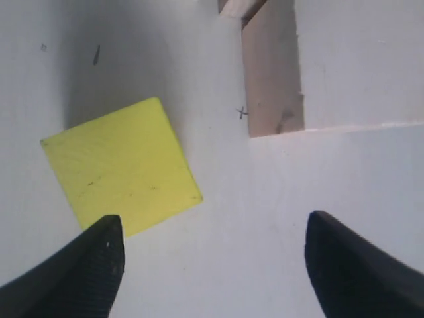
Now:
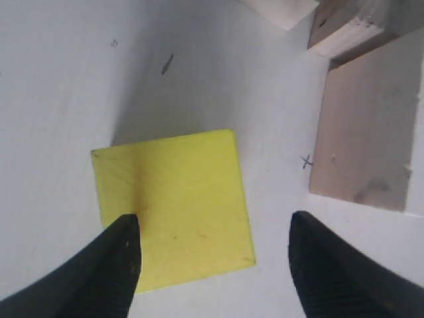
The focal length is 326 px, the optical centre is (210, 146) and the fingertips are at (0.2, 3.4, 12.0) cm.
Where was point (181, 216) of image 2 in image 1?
[131, 177]
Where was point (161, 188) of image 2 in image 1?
[108, 158]
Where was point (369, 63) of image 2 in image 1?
[265, 13]
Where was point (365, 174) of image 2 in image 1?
[278, 108]
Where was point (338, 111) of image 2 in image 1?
[254, 62]
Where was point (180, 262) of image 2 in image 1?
[139, 213]
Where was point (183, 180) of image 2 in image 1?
[125, 147]
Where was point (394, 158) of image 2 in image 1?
[291, 88]
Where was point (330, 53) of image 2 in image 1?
[238, 13]
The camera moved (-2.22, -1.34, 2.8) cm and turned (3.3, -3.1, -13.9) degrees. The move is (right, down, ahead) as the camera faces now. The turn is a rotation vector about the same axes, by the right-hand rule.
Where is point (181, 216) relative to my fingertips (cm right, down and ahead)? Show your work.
Match in image 1: (131, 177)
Lens distortion: small
With the camera's turn undone = (131, 177) rotated by (-3.3, 3.1, 13.9) degrees = (142, 178)
Shift in x = 142 − 181 = -39 px
Pixels from centre = 142 − 210 = -68 px
Depth = (focal length × move right − pixels from centre × move ahead) / shift = (326 × (-2.22) − (-68) × 2.8) / (-39) = (-723.72 − (-190.4)) / (-39) = -533.32 / (-39) = 13.7 cm
Right of the camera = (x − centre x) × depth / focal length = (181 − 210) × 13.7 / 326 = -1.2 cm
Down from the camera = (y − centre y) × depth / focal length = (216 − 146) × 13.7 / 326 = 2.9 cm
Offset = (right, down, depth) − fingertips = (-1.2, 2.9, 13.7) − (0.2, 3.4, 12.0) = (-1.4, -0.5, 1.7) cm
Between the fingers? no
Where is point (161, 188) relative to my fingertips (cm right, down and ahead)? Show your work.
Match in image 1: (108, 158)
Lens distortion: small
With the camera's turn undone = (108, 158) rotated by (-3.3, 3.1, 13.9) degrees = (125, 154)
Shift in x = 125 − 161 = -36 px
Pixels from centre = 125 − 210 = -85 px
Depth = (focal length × move right − pixels from centre × move ahead) / shift = (326 × (-2.22) − (-85) × 2.8) / (-36) = (-723.72 − (-238)) / (-36) = -485.72 / (-36) = 13.5 cm
Right of the camera = (x − centre x) × depth / focal length = (161 − 210) × 13.5 / 326 = -2.0 cm
Down from the camera = (y − centre y) × depth / focal length = (188 − 146) × 13.5 / 326 = 1.7 cm
Offset = (right, down, depth) − fingertips = (-2.0, 1.7, 13.5) − (0.2, 3.4, 12.0) = (-2.2, -1.7, 1.5) cm
Between the fingers? no
